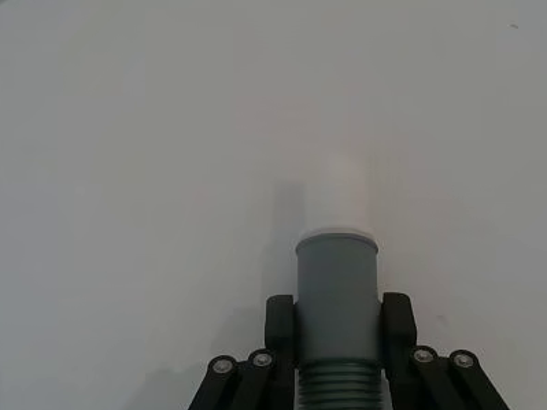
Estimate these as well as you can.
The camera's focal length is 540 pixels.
Query: Depth reading at the surface at (377,220) in centimeters? A rough figure will do. Digits only.
Result: 18
Query: How far from the camera would you say the surface at (358,288) is in centimeters? A rough figure will do. Digits only.
Result: 16
Query: distance from camera to the surface at (291,379) in centimeters? A rough figure will do. Digits only.
Result: 14
Query: Tell me how far into the scene the surface at (428,368) sits, measured from the camera. Use centimeters. A rough figure will do. Digits only.
Result: 14
Query: Out of the surface at (276,98) and the surface at (481,206), which is closer in?
Result: surface at (481,206)
Query: Determine the distance from the surface at (481,206) to the surface at (251,358). Use centimeters. A rough figure will do. Digits only.
Result: 9
Query: Along the viewing direction, how far away is the surface at (251,358) in centimeters? A rough figure will do. Digits only.
Result: 15
